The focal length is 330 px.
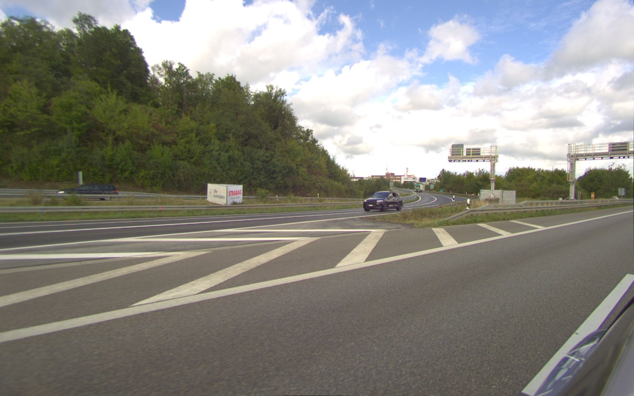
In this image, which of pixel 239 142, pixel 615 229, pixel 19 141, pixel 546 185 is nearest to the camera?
pixel 615 229

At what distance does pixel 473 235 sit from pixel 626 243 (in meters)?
4.36

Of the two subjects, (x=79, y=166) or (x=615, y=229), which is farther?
(x=79, y=166)

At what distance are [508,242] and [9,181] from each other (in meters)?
41.8

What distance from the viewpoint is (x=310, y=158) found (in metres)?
77.6

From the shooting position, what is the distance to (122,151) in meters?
39.4

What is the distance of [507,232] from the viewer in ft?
43.7

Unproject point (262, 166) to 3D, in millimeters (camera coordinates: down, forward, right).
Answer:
(-4368, 54136, -8287)

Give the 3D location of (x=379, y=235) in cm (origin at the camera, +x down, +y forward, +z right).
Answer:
(148, 1210, 246)

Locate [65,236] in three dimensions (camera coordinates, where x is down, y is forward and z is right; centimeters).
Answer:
(134, 1085, -819)

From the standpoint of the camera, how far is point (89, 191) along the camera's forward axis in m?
29.2

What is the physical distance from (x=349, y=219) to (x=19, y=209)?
18.3m

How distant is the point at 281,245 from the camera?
9.81 m

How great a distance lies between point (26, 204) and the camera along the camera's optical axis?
73.7 ft

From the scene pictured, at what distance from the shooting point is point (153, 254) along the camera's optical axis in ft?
27.0

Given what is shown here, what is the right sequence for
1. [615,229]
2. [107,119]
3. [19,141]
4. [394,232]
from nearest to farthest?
[394,232], [615,229], [19,141], [107,119]

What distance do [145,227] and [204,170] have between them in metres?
34.7

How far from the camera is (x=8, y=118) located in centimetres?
3438

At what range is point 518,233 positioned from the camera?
42.1 feet

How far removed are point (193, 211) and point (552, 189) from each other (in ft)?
243

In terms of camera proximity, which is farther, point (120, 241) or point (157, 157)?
point (157, 157)

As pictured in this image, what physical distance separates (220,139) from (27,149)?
1112 inches

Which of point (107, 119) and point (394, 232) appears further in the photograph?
point (107, 119)
